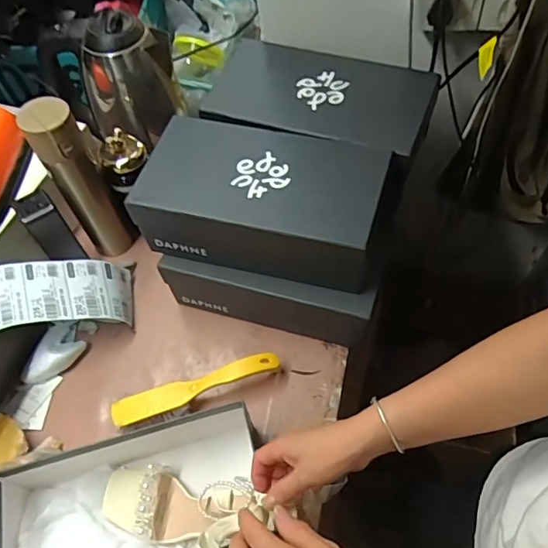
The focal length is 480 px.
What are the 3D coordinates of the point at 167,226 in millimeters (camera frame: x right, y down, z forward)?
(-129, -50, 631)

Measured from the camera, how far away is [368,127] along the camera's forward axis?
68.2 centimetres

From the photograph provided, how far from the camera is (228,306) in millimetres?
703

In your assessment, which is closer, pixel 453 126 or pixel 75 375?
pixel 75 375

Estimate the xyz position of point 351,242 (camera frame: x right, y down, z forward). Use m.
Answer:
(0.090, -0.028, 0.549)

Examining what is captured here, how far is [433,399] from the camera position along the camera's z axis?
40.7 cm

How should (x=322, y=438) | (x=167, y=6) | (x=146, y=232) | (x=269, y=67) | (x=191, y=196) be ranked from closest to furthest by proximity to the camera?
(x=322, y=438)
(x=191, y=196)
(x=146, y=232)
(x=269, y=67)
(x=167, y=6)

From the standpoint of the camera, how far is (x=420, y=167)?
32.90 inches

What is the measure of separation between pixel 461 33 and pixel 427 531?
32.28 inches

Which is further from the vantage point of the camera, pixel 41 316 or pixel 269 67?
pixel 269 67

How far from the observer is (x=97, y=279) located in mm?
713

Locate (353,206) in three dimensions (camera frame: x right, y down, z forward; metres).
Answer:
(0.095, -0.071, 0.578)

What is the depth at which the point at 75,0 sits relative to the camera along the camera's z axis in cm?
90.6

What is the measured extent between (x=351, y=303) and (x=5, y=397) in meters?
0.484

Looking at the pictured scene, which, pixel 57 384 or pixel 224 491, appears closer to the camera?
pixel 224 491

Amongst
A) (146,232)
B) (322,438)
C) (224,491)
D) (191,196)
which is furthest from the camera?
(146,232)

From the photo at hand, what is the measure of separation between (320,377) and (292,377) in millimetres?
40

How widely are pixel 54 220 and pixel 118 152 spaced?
13.2 cm

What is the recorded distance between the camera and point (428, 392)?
40.9cm

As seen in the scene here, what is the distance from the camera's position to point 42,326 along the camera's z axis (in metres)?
0.672

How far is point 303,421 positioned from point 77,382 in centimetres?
32.8

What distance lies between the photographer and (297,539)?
13.33 inches

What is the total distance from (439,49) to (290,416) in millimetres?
528
